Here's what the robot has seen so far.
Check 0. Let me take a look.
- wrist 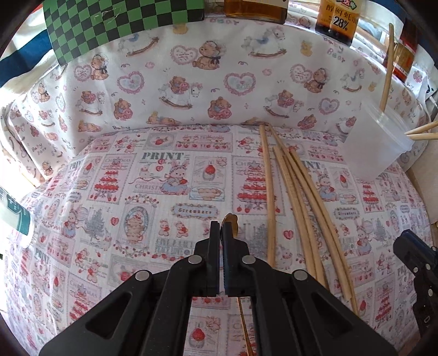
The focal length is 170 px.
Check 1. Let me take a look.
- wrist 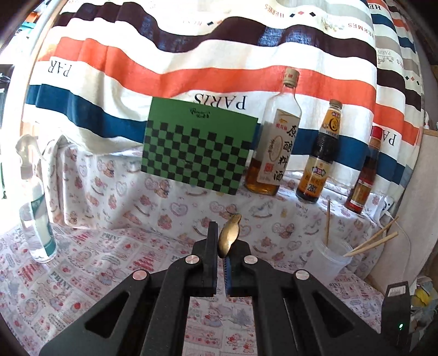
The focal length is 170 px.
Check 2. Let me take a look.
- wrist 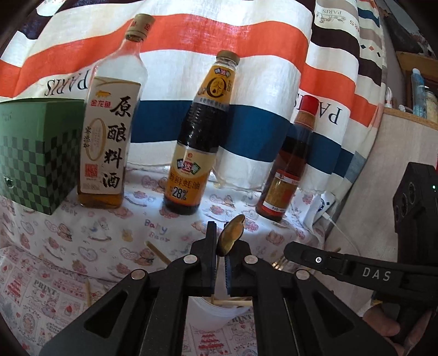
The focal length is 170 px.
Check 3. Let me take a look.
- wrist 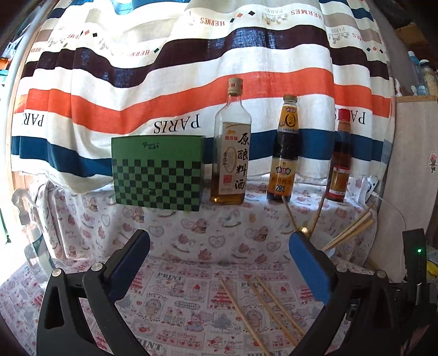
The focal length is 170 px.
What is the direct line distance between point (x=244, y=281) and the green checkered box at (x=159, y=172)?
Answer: Roughly 27.6 cm
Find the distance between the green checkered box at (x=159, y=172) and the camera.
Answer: Roughly 28.0 cm
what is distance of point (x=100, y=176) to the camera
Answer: Roughly 35.5 cm
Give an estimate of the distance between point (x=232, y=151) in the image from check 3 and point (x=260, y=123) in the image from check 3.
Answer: Roughly 11.1 cm
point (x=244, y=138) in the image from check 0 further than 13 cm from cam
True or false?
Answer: True
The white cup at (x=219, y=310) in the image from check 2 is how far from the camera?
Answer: Roughly 15.9 cm
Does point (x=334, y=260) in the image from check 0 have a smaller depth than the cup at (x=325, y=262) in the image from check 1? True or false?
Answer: True
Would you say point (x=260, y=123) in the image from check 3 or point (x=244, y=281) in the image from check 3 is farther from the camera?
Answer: Point (x=260, y=123) in the image from check 3
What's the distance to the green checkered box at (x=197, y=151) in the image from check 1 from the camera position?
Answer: Roughly 26.0 cm
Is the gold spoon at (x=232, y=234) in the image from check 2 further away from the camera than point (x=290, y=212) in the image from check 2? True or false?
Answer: False
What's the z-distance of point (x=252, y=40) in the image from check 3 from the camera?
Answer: Roughly 27.6 cm
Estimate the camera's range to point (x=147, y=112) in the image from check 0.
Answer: Roughly 19.6 cm
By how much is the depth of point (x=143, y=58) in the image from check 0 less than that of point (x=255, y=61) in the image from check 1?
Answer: 16.9 cm
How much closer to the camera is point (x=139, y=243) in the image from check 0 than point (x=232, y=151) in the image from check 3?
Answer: 17.1 cm
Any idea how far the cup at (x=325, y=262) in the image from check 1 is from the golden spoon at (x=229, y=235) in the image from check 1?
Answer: Roughly 28.2 cm
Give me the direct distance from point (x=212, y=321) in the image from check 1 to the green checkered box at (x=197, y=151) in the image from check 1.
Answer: Roughly 26.2 cm
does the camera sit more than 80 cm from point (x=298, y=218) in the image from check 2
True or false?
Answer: False
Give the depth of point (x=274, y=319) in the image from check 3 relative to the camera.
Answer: Roughly 20.4 cm
